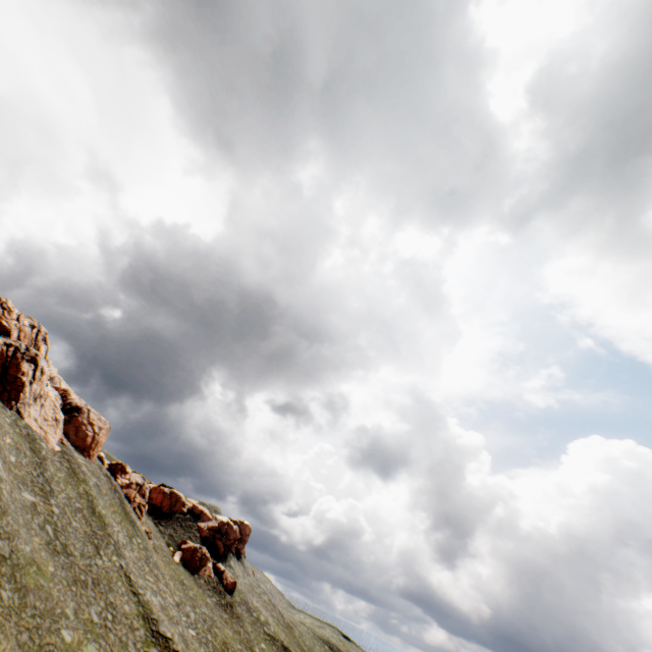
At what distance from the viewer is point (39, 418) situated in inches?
1640

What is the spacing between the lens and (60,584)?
2631 centimetres

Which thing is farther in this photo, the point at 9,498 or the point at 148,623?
the point at 148,623

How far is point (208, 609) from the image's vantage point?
1992 inches

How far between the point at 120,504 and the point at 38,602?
26.4 metres

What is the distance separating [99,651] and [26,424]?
1038 inches

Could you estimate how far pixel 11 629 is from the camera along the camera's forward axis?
19.9 meters

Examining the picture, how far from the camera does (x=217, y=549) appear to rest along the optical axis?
66.9 metres

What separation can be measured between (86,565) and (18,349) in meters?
27.0

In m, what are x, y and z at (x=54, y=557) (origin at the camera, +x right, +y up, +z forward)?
(-23.28, -19.87, 27.95)

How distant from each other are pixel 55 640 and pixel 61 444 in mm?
28320

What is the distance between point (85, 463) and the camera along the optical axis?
4603 cm

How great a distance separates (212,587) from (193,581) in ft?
14.4

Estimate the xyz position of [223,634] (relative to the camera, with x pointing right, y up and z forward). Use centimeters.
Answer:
(-1505, -4529, 4791)

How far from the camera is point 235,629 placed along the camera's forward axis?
52375 millimetres

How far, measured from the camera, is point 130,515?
47.2 meters

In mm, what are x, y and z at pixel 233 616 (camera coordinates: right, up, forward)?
(-15546, -49042, 54969)

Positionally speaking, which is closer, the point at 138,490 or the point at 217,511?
the point at 138,490

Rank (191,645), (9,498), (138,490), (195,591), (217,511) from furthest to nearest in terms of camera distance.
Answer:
(217,511)
(138,490)
(195,591)
(191,645)
(9,498)

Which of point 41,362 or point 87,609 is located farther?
point 41,362

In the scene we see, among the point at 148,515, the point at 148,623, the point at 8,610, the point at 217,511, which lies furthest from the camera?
the point at 217,511

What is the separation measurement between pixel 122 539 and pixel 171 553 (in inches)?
817

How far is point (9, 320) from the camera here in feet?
184
